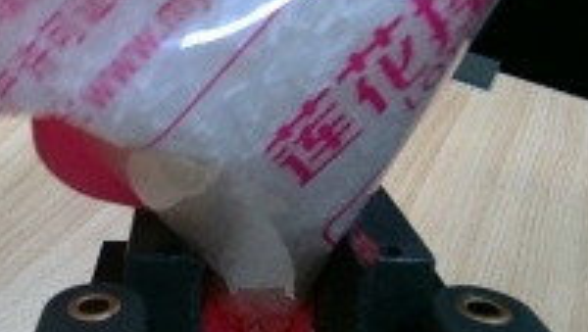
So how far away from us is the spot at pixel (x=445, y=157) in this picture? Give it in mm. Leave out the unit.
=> 295
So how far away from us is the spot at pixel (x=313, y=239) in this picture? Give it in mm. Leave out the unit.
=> 77
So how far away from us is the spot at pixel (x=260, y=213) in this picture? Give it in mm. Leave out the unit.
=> 70
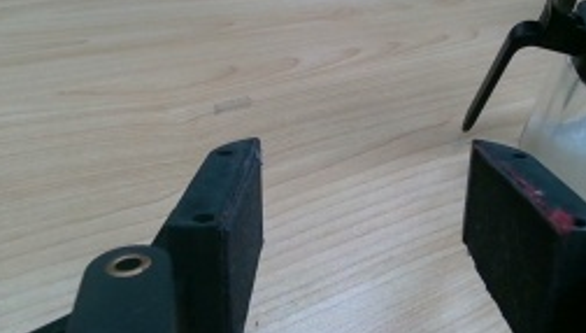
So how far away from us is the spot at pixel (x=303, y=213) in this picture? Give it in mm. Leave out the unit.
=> 215
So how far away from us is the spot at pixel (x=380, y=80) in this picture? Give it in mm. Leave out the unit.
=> 315
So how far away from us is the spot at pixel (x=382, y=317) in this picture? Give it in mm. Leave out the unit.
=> 178
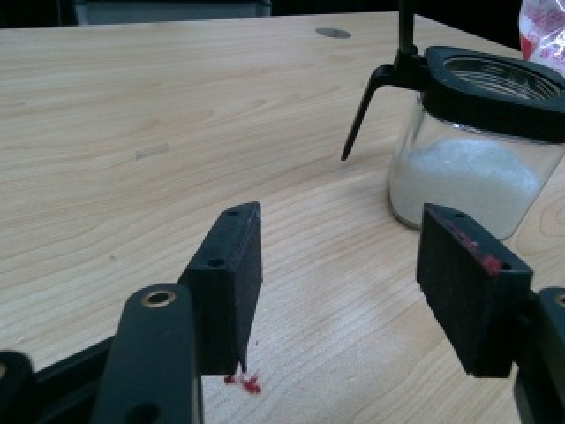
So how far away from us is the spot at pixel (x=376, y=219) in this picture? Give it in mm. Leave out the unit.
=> 218
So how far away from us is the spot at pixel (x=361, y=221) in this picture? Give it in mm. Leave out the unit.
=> 216
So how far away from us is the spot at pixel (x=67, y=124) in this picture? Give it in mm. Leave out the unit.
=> 267
